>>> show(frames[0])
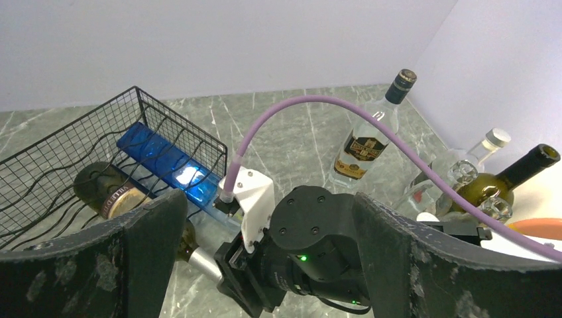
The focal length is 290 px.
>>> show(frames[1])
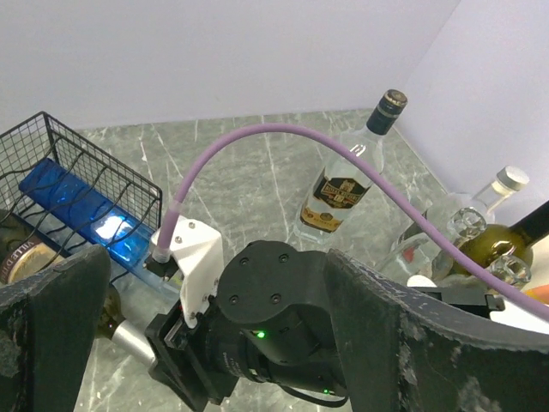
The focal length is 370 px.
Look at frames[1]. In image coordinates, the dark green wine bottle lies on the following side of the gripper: right.
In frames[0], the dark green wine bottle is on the right.
